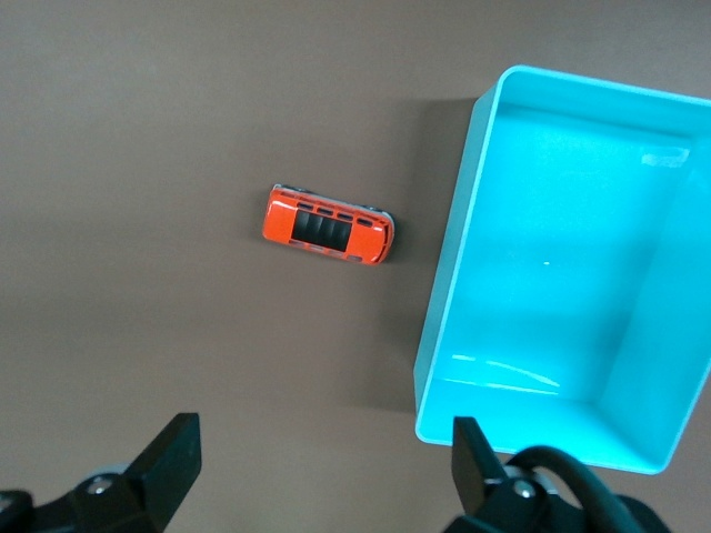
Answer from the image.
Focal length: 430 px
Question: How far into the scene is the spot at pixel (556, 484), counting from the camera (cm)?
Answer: roughly 40.9 cm

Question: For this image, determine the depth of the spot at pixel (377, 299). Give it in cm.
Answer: roughly 46.1 cm

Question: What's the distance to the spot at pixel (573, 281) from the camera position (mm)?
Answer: roughly 456 mm

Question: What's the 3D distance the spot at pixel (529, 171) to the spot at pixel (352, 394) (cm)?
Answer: roughly 30.6 cm

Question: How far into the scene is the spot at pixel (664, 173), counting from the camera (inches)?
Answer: roughly 16.7 in

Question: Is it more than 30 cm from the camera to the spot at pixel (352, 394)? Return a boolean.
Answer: true

